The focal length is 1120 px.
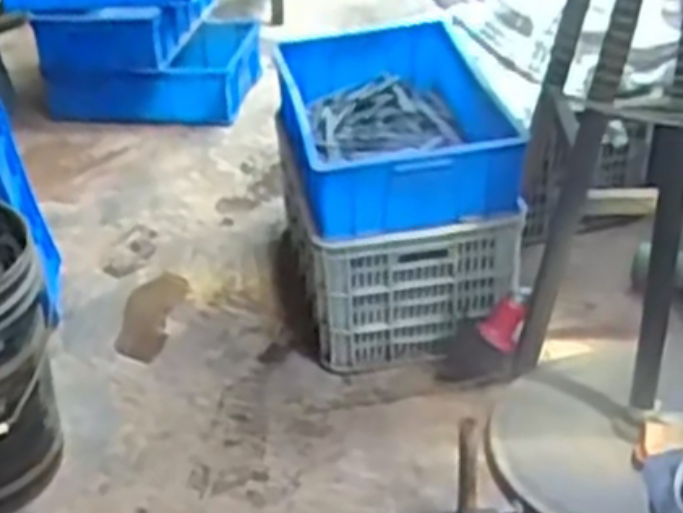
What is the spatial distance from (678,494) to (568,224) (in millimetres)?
1802

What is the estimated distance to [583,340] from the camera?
221.7cm

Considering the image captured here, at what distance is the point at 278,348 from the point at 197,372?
17.2 centimetres

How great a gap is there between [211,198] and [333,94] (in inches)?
26.37

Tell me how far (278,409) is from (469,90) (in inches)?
28.23

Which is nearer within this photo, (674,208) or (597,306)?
(674,208)

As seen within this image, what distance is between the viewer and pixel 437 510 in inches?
72.42

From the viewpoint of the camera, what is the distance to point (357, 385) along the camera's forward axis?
2.146 metres

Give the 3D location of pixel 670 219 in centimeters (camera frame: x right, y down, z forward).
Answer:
(49.7, -5.5, 179.0)

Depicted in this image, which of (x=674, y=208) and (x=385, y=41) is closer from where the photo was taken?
(x=674, y=208)

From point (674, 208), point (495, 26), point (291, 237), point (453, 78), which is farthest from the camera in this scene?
point (291, 237)

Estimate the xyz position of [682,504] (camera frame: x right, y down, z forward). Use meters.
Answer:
(0.195, 0.143, 0.673)

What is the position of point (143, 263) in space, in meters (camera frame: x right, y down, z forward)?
(-0.466, 0.017, 2.621)

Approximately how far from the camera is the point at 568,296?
2332 mm

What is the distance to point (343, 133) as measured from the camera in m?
2.385

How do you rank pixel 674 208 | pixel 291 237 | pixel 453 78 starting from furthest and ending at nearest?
pixel 291 237 → pixel 453 78 → pixel 674 208

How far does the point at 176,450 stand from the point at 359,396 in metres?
0.362

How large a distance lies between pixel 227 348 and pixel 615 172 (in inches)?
33.63

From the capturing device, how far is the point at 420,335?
212.8cm

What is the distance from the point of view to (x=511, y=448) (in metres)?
1.940

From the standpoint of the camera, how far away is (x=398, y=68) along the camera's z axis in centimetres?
231.8

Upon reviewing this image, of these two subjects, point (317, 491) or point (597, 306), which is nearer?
point (317, 491)

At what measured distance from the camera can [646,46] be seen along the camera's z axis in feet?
7.010
